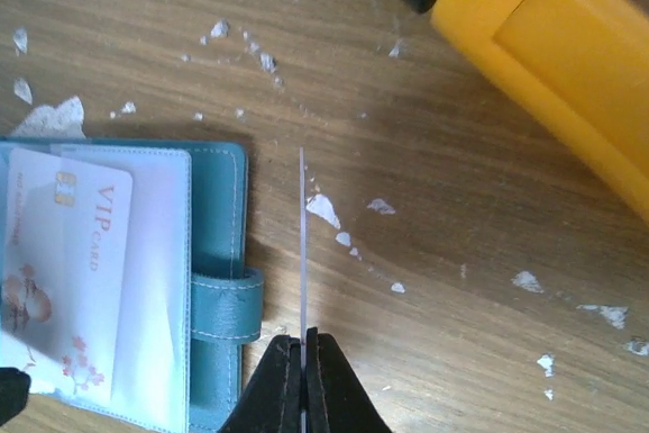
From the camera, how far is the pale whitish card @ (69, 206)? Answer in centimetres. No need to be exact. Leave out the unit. 15
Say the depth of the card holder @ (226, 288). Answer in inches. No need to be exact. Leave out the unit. 6
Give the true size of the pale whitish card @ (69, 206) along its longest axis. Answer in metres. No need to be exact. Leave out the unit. 0.08
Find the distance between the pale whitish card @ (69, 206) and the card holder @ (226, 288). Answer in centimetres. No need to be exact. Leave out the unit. 6
